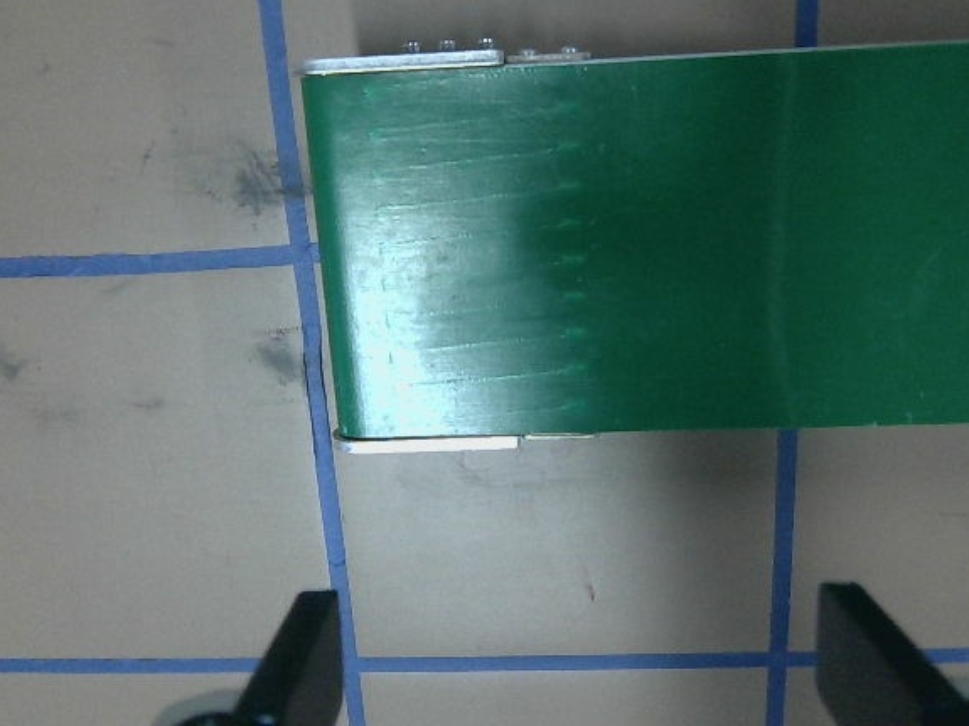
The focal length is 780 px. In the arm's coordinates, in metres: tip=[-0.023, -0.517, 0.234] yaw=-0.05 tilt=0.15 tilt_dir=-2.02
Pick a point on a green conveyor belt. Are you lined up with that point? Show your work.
Green conveyor belt: pixel (767, 238)
Going straight down, the gripper lands at: (565, 361)
Gap right in the image ≈ 0.081 m
Gap up in the image ≈ 0.051 m
Image right, in the arm's axes = (cos(yaw), sin(yaw)) = (cos(-0.05), sin(-0.05)) = (0.999, -0.050)
Image up, in the arm's axes = (-sin(yaw), cos(yaw)) = (0.050, 0.999)
Move = gap right × image right + gap up × image up = 0.081 × (0.999, -0.050) + 0.051 × (0.050, 0.999) = (0.083, 0.047) m
New position = tip + move = (-0.023, -0.517) + (0.083, 0.047) = (0.060, -0.470) m
Length of the move = √(0.083² + 0.047²) = 0.095 m
Lined up (within 0.02 m)? 0.095 ≥ 0.02, so no
